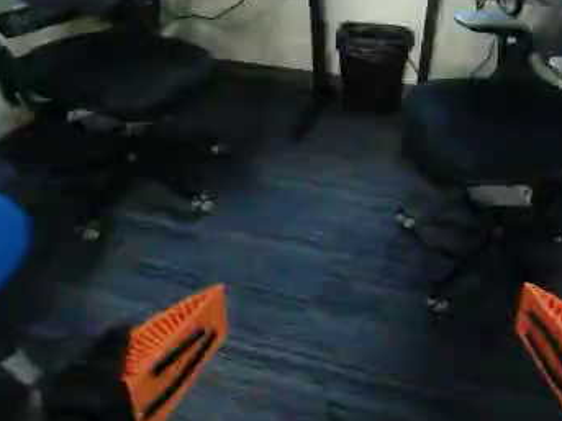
Work out how far point (502,353) is from the floor at (335,221). I need it in metres.
0.71m
Estimate the camera's range to the bin at (376,69). I need it in metres.
1.88m
distance from camera to point (117,287), in metres?
1.34m
Let me know the depth of the floor at (335,221). I need it in metres.
1.45m
Quick sanity check: point (410,243) more than 0.87m out from the camera? (yes/no)
yes
Depth reading at point (213,159), in metres?
1.82m
What's the depth to point (502,353), in metres?
0.99m
Let me know the depth of point (53,331). I need it in metres.
1.25m
